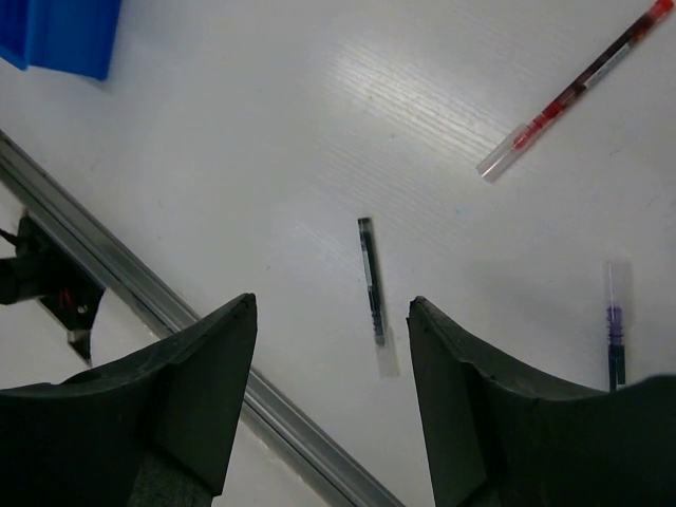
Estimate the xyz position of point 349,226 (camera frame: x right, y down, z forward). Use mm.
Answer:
(1, -21, 363)

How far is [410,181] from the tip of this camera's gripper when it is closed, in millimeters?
204

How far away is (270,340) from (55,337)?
0.426 metres

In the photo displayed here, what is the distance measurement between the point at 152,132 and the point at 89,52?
4.32 inches

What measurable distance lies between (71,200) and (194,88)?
0.276m

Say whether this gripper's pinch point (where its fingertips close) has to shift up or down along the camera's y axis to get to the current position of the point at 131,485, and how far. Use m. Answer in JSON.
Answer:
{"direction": "down", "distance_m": 0.021}

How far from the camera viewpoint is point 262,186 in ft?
1.313

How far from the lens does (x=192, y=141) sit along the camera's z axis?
1.425ft

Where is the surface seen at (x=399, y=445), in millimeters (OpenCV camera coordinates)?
(47, 177, 374)

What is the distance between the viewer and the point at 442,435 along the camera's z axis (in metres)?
0.098

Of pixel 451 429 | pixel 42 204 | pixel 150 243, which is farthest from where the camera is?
pixel 42 204

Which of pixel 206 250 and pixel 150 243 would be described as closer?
pixel 206 250

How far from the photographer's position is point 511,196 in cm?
29.7

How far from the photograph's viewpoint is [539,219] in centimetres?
29.1

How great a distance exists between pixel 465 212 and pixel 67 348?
0.624 m

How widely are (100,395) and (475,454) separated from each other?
0.061 metres

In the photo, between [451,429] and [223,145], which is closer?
[451,429]

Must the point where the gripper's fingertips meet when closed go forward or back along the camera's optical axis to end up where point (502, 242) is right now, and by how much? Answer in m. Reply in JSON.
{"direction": "forward", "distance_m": 0.156}

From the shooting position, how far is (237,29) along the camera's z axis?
386 millimetres

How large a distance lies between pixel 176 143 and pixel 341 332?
0.883ft

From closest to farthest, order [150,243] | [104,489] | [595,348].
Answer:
[104,489], [595,348], [150,243]

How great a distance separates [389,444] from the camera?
0.379m

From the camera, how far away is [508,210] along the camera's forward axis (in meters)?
0.300

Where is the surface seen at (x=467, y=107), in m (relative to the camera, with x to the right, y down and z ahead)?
(0.088, -0.105, 0.302)

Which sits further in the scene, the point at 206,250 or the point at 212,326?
the point at 206,250

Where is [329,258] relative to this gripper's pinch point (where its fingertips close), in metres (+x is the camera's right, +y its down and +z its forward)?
(-0.011, -0.012, 0.229)

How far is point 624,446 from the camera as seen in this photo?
0.126 ft
